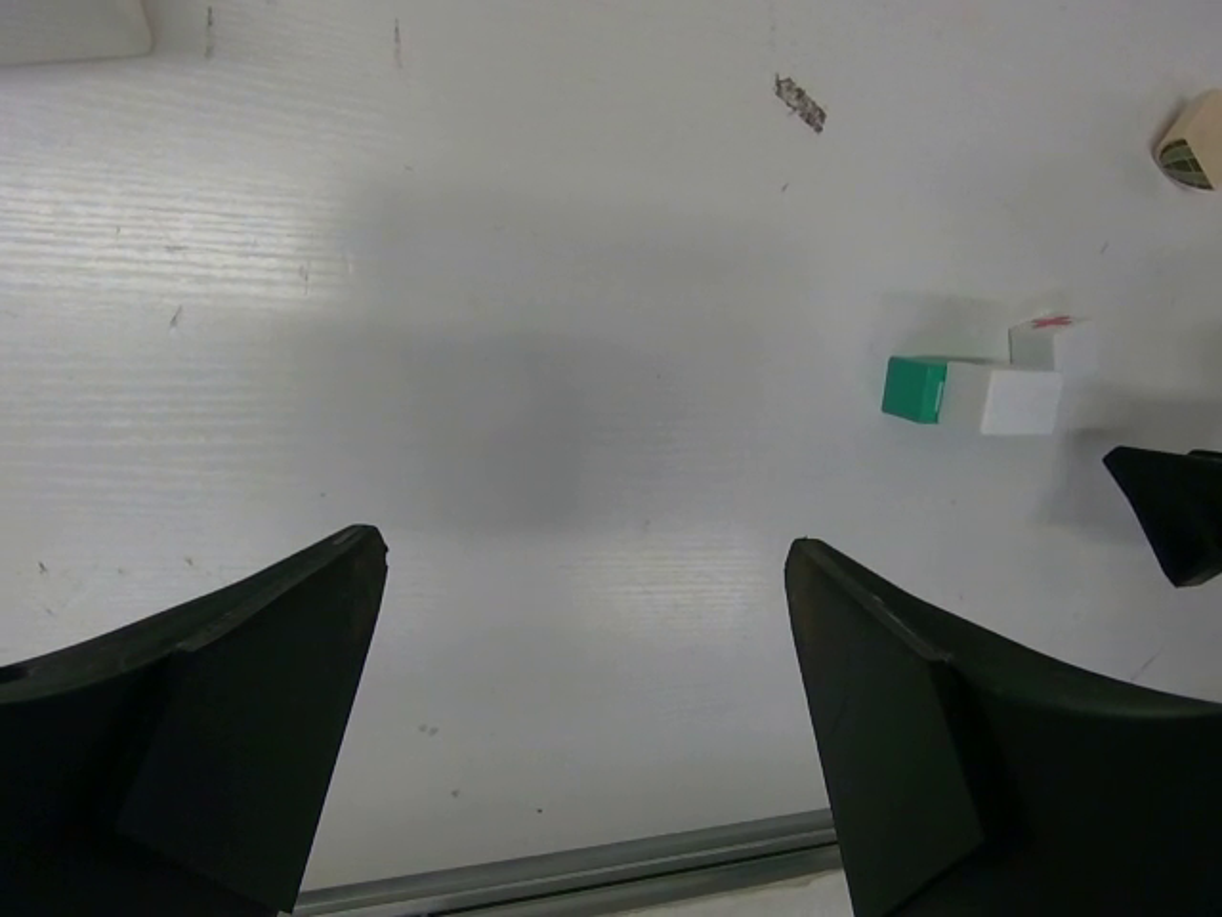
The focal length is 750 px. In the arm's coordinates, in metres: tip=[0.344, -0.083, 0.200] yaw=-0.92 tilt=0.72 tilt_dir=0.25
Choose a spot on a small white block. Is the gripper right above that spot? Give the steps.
Small white block: pixel (1051, 342)
Where the gripper would land: (457, 411)
Error right in the picture ≈ 0.313 m
Error up in the picture ≈ 0.025 m
Picture right, in the arm's axes = (cos(yaw), sin(yaw)) = (cos(-0.92), sin(-0.92)) = (0.606, -0.796)
Picture up, in the arm's axes = (-sin(yaw), cos(yaw)) = (0.796, 0.606)
Move = error right · picture right + error up · picture up = 0.313 · (0.606, -0.796) + 0.025 · (0.796, 0.606) = (0.210, -0.234) m
New position = tip + move = (0.344, -0.083) + (0.210, -0.234) = (0.554, -0.317) m
Distance to move = √(0.210² + (-0.234)²) = 0.314 m
Lined up (within 0.02 m)? 0.314 ≥ 0.02, so no
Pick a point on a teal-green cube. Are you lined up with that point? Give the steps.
Teal-green cube: pixel (913, 377)
Where the gripper would land: (457, 411)
Error right in the picture ≈ 0.221 m
Error up in the picture ≈ 0.010 m
Picture right, in the arm's axes = (cos(yaw), sin(yaw)) = (cos(-0.92), sin(-0.92)) = (0.606, -0.796)
Picture up, in the arm's axes = (-sin(yaw), cos(yaw)) = (0.796, 0.606)
Move = error right · picture right + error up · picture up = 0.221 · (0.606, -0.796) + 0.010 · (0.796, 0.606) = (0.142, -0.170) m
New position = tip + move = (0.344, -0.083) + (0.142, -0.170) = (0.486, -0.253) m
Distance to move = √(0.142² + (-0.170)²) = 0.222 m
Lined up (within 0.02 m)? 0.222 ≥ 0.02, so no
